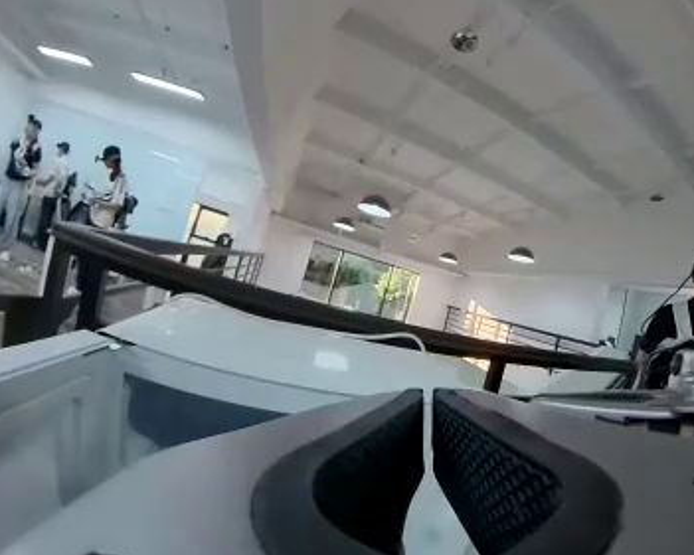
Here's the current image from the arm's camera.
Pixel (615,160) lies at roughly 3.164 metres from the camera.
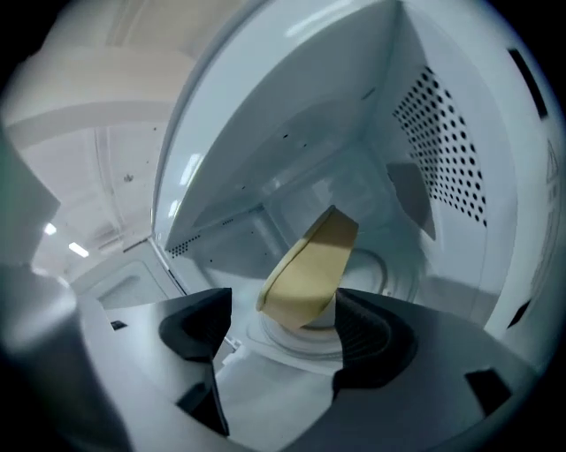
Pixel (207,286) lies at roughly 0.200 metres from the camera.
